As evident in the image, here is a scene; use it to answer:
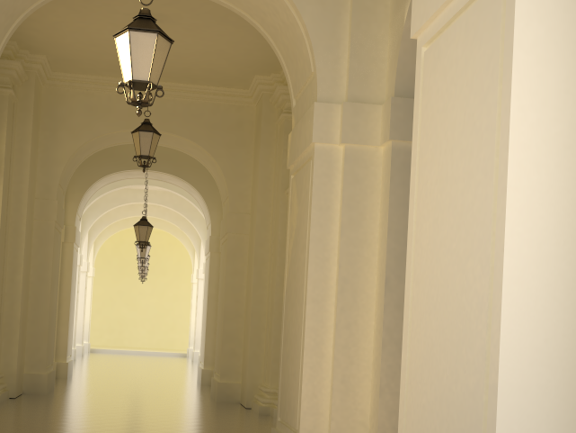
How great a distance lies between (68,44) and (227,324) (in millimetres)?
6325

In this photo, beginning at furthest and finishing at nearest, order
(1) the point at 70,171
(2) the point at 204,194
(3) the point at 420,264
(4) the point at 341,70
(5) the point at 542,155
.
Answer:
(2) the point at 204,194 → (1) the point at 70,171 → (4) the point at 341,70 → (3) the point at 420,264 → (5) the point at 542,155

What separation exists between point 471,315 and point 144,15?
391 centimetres

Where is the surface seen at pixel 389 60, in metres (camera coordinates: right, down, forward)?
(1.04, -1.59, 8.46)

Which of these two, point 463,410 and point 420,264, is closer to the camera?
point 463,410

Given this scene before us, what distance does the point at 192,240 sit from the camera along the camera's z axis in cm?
3389

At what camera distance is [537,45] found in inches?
155

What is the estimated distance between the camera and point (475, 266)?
13.4 ft

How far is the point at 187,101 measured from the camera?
16.9 m

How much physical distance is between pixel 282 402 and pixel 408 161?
312cm

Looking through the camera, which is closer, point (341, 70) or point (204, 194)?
point (341, 70)

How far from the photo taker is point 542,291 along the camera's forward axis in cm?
380

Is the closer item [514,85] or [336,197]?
[514,85]

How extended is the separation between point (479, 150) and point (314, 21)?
15.5 feet

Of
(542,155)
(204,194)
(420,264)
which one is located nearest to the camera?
(542,155)

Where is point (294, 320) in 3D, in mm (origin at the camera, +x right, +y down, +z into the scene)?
(71, 1152, 8729)

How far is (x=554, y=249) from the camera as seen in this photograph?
3836 millimetres

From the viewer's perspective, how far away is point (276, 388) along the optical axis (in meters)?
14.6

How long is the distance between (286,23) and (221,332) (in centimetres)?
892

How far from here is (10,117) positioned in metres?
14.7

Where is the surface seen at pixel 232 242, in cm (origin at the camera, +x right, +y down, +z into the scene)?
(-118, 56, 1667)

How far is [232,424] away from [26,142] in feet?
22.5

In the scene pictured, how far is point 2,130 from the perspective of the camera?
14372mm
